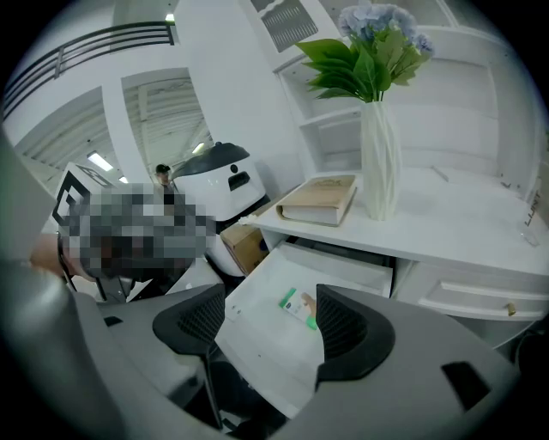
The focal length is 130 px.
checking depth order, the packet @ (297, 308) or the spot at (196, 176) nearer the camera? the packet @ (297, 308)
Which lies at a shorter distance from the camera: the spot at (249, 338) or the spot at (245, 113)? the spot at (249, 338)
Work out how far the spot at (226, 179) is from the camera's viewpoint. (Unit: mm) 685 millimetres
For my depth test, please say which of the spot at (347, 272) and the spot at (261, 174) is the farther object. the spot at (261, 174)
What's the as-the-crow-flies distance from the packet @ (297, 308) to the spot at (347, 272)? (Unit: mm) 165 millimetres
distance from camera to the spot at (250, 165)? (Unit: mm) 816 millimetres
